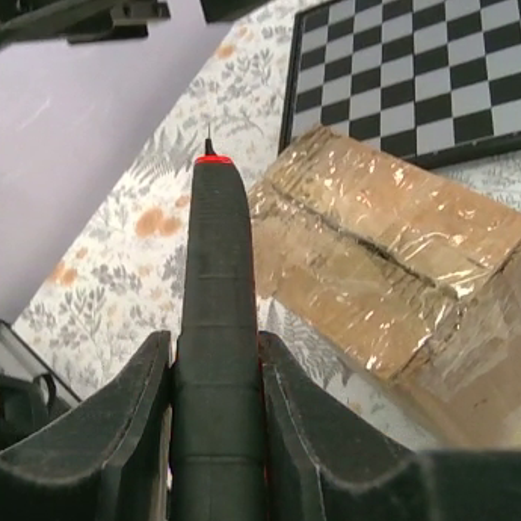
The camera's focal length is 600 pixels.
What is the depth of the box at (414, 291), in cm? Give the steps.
True size: about 10.6 cm
Opposite edges: (355, 366), (489, 199)
Apparent size = sqrt((489 - 355)^2 + (366 - 199)^2) = 214 px
Depth = focal length * true size / apparent size = 600 * 10.6 / 214 = 29.7 cm
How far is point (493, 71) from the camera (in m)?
0.58
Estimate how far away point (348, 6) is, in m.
0.75
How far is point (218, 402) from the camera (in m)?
0.11
